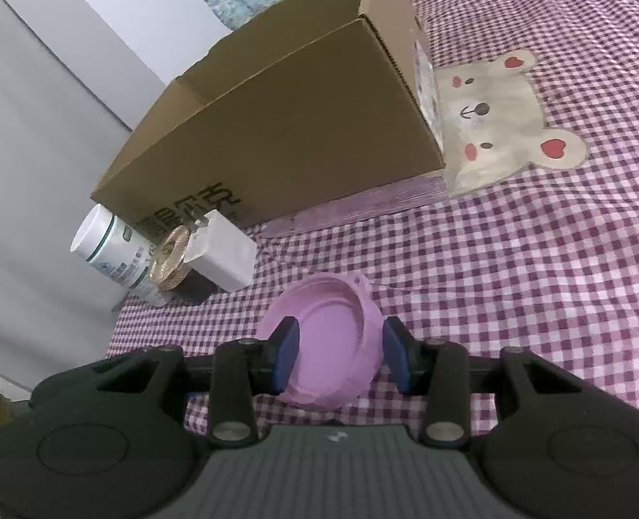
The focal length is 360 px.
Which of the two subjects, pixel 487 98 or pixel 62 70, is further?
pixel 62 70

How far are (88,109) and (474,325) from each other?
4.635 feet

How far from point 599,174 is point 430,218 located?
10.3cm

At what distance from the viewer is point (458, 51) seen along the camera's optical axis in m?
0.287

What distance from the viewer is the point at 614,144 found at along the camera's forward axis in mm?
148

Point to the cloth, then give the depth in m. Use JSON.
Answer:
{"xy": [575, 283], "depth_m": 0.133}

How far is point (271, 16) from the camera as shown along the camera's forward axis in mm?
331

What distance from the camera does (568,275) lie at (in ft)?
0.447

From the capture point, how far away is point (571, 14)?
0.230 metres

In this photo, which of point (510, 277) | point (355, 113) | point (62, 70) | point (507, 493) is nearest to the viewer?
point (507, 493)

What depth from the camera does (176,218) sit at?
29.6 centimetres

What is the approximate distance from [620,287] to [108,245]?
325mm

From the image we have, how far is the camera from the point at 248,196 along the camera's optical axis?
263mm

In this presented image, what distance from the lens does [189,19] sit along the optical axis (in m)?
1.083

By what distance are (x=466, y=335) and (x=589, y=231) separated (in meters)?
0.080

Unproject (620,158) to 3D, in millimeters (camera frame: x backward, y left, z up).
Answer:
(-142, -164, 54)

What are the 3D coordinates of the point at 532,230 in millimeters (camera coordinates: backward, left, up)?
(-159, -106, 14)

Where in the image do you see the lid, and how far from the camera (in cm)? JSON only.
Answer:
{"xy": [329, 346], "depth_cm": 13.4}

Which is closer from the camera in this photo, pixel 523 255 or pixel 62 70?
pixel 523 255
